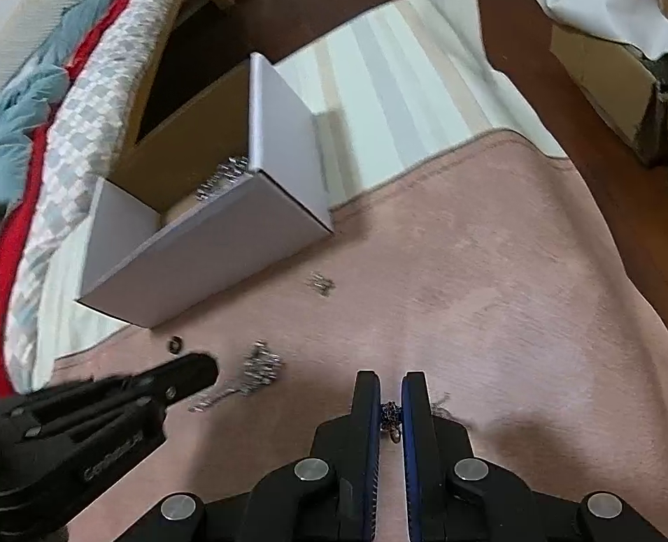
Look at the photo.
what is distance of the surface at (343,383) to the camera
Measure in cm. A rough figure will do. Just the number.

21

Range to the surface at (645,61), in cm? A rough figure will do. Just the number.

43

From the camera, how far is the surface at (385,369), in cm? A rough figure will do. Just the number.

21

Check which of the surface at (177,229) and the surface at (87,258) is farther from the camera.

surface at (87,258)

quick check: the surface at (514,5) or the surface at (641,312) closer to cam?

surface at (641,312)

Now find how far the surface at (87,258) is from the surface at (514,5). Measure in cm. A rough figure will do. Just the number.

110

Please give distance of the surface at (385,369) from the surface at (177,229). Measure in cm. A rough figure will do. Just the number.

13

